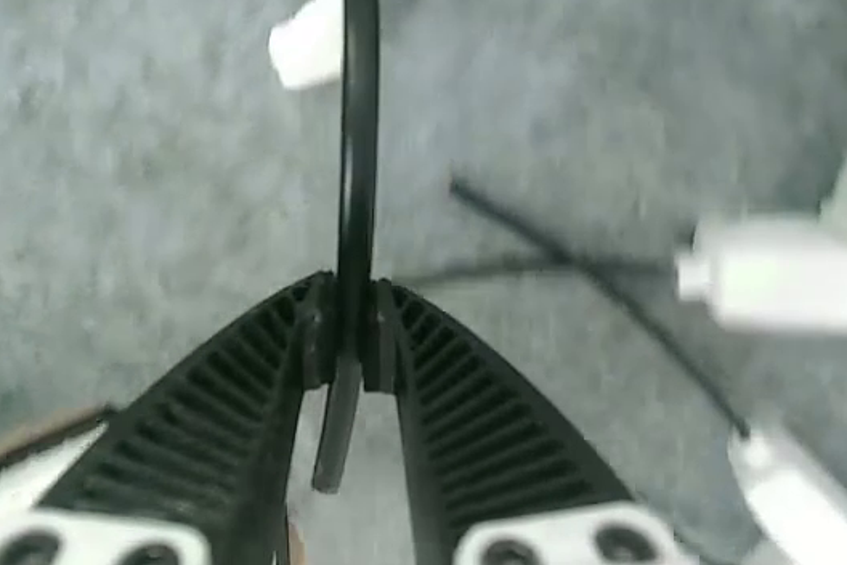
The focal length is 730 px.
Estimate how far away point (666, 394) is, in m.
0.244
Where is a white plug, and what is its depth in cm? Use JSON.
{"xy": [778, 272], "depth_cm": 19.1}
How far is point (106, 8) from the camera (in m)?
0.189
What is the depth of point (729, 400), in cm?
24.9
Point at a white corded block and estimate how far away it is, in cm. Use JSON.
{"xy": [810, 519], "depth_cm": 22.7}
